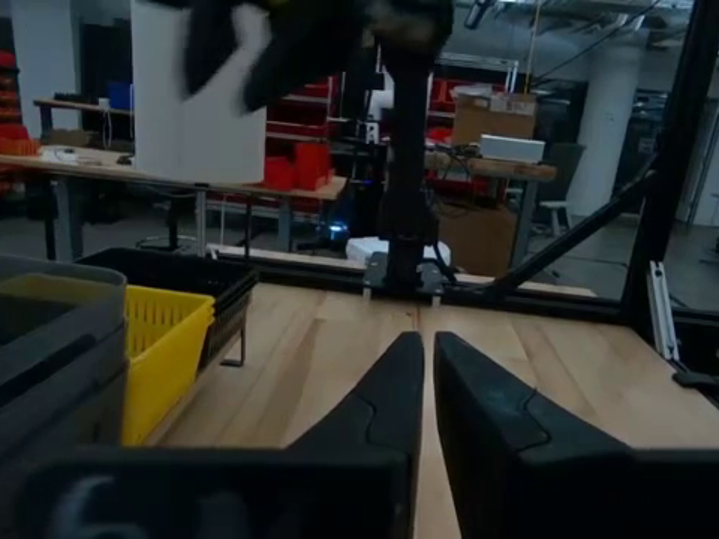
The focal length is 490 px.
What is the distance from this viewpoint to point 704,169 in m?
4.720

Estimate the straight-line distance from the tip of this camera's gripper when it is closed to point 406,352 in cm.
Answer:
1.7

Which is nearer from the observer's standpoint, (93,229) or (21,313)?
(21,313)

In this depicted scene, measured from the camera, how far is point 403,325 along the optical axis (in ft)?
2.236

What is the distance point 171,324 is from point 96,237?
3.639 metres

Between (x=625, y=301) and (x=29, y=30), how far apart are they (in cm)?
526.1

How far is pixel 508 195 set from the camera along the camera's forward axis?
8.738 feet

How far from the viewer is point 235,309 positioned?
0.453 meters

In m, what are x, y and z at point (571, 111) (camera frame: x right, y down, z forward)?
(2.084, -1.551, 4.630)

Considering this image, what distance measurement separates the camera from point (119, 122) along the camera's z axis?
3.653 metres

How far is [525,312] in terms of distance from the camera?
787 millimetres

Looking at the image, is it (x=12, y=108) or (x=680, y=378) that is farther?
(x=12, y=108)

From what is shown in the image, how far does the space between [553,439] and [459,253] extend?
8.440 ft

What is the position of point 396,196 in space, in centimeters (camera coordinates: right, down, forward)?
(5.4, -10.5, 70.1)

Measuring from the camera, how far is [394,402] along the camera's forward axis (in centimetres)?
7.1

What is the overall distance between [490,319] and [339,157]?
2.808 meters

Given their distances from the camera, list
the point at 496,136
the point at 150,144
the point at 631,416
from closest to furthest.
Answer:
the point at 631,416, the point at 150,144, the point at 496,136

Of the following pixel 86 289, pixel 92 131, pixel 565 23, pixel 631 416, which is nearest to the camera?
pixel 86 289

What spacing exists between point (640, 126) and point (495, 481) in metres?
5.496

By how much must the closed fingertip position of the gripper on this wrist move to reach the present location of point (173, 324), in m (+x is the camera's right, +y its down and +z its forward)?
(-0.159, 0.022, 0.270)

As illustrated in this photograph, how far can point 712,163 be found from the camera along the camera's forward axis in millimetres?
4694

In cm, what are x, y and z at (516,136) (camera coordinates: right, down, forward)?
(85.8, -72.4, 260.2)

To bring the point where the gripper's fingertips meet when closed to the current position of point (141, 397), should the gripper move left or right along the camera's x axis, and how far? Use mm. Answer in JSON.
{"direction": "left", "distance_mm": 147}

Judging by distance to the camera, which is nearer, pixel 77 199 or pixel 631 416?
pixel 631 416

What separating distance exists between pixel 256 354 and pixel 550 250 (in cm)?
49.2

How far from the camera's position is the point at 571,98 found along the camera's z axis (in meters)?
4.609

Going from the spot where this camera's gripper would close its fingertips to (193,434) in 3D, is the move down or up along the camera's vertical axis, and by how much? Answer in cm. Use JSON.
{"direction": "down", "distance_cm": 11.6}
